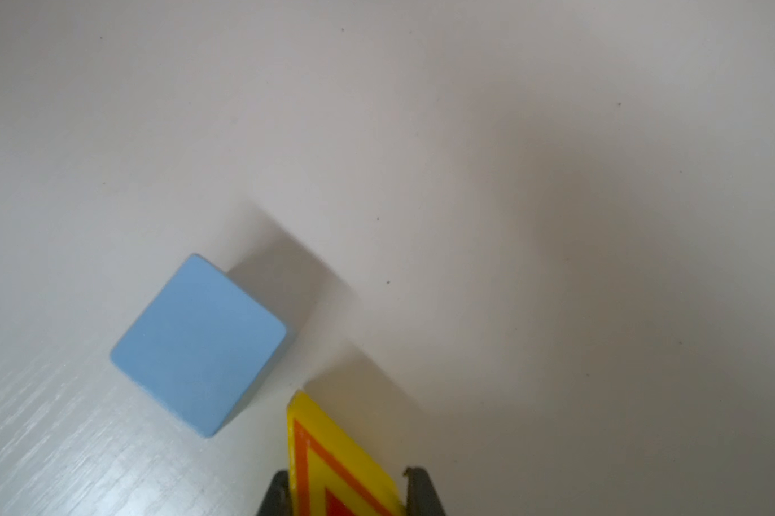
Q: Depth to the pale blue block, please.
A: 9.2 cm.
Q: I'd like to know the width of the pale blue block.
A: 3.2 cm.
